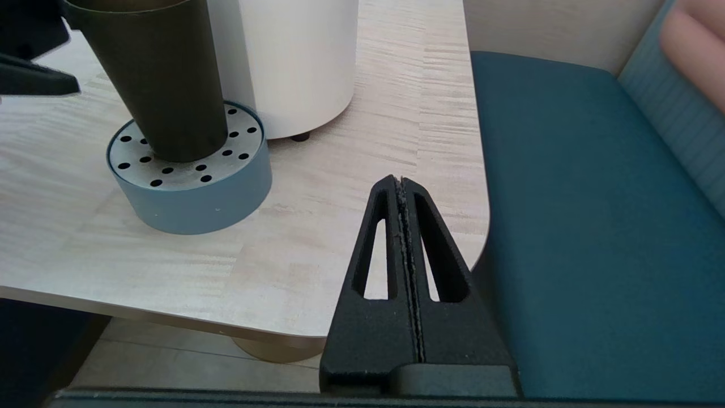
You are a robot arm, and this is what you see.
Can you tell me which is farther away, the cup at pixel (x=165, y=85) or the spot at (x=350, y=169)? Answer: spot at (x=350, y=169)
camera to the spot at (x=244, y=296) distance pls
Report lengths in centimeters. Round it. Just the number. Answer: 25
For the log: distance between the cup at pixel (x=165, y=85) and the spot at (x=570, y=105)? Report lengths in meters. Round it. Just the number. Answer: 1.01
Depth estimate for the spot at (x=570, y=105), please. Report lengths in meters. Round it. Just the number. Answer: 0.96
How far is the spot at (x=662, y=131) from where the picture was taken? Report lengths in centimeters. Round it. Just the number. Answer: 92
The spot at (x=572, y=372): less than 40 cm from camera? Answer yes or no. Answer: No.
